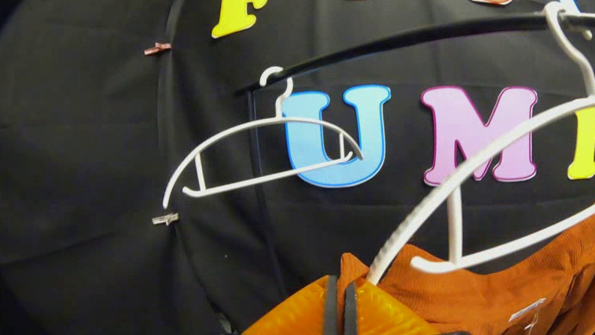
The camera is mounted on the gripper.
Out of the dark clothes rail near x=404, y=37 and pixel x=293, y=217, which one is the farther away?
Pixel x=293, y=217
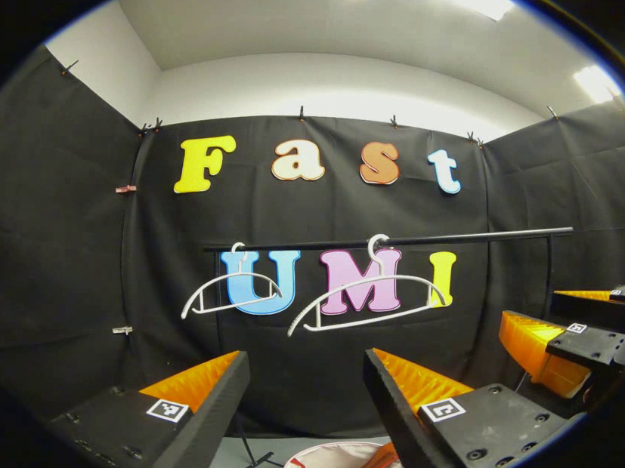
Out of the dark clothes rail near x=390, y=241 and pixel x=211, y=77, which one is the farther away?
Pixel x=211, y=77
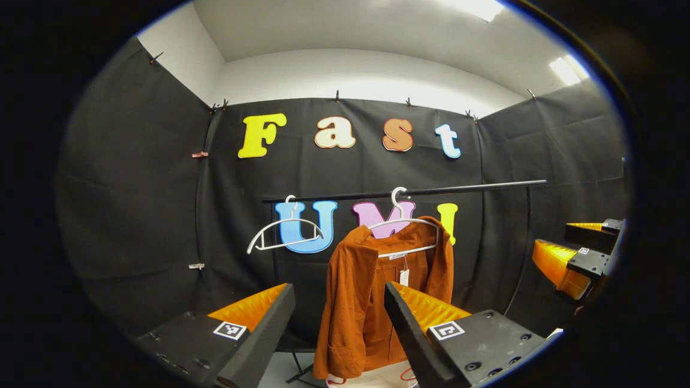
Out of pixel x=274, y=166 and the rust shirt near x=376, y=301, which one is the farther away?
Pixel x=274, y=166
